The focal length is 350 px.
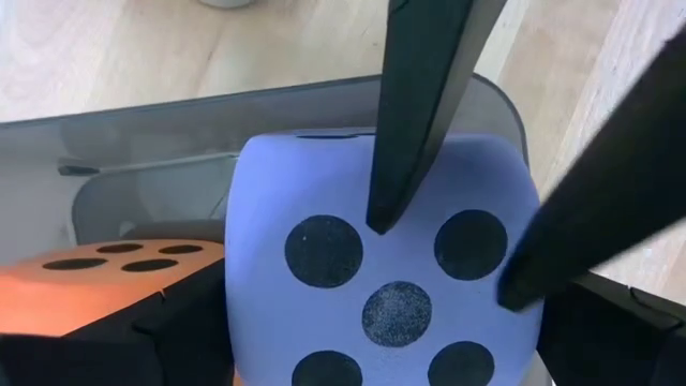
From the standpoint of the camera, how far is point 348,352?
7.4cm

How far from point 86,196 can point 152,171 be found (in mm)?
35

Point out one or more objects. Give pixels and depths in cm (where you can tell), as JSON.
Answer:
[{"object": "purple die", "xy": [289, 183], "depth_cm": 6.9}, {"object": "grey bin", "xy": [150, 128]}]

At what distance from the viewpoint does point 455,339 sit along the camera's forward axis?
7.5 centimetres

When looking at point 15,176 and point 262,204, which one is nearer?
point 262,204

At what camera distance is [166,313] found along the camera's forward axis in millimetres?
65

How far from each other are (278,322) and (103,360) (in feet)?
0.101

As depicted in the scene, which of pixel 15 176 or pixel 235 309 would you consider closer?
pixel 235 309

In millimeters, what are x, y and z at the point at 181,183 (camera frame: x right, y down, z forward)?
(-82, -6, 173)

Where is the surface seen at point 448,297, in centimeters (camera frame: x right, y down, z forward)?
(2.2, 2.1, 7.4)

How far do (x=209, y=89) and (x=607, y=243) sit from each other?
6.81 inches

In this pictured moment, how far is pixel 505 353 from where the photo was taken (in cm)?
7.7

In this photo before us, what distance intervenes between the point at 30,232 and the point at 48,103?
6.4 cm

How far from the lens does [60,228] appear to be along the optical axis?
17.0 centimetres

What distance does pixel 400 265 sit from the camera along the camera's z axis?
72mm

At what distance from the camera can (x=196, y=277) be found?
82 mm

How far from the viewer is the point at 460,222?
7.2 cm
